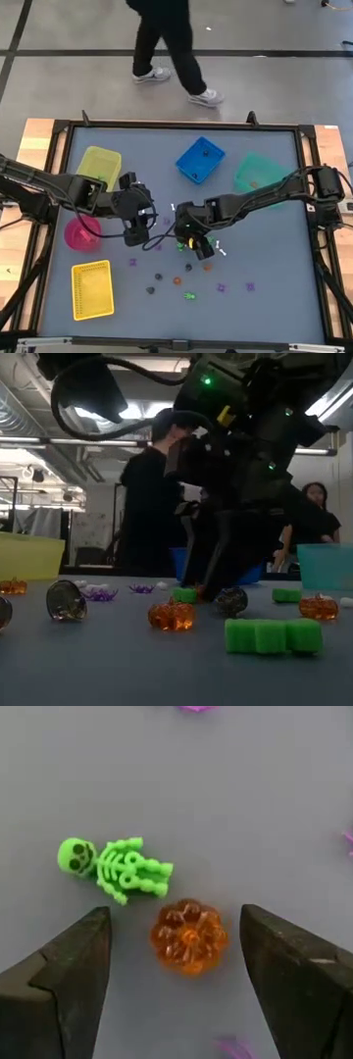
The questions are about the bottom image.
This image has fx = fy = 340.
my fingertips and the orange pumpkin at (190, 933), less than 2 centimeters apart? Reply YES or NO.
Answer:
YES
